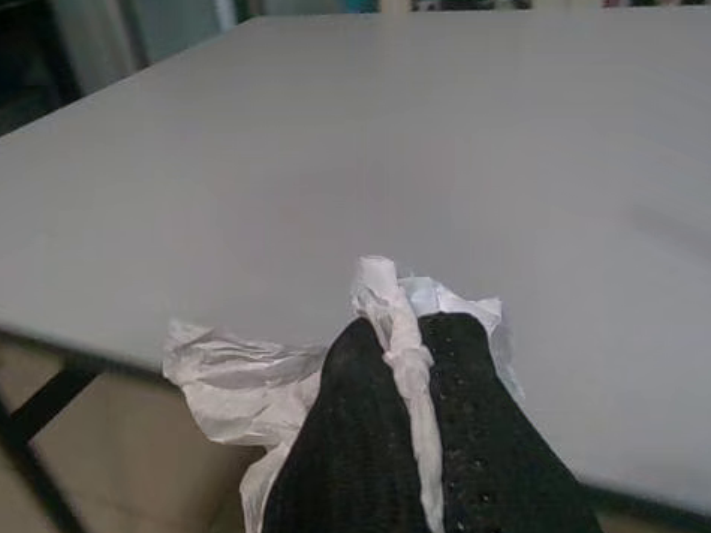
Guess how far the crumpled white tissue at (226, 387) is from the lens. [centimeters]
About 11.2 cm.
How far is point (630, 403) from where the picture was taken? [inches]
9.5 in or so.
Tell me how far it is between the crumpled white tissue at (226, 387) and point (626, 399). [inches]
It comes to 7.5 in.
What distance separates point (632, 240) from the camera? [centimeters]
33.6 cm, roughly.
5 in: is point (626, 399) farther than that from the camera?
yes
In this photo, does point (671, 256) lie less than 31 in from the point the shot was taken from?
yes
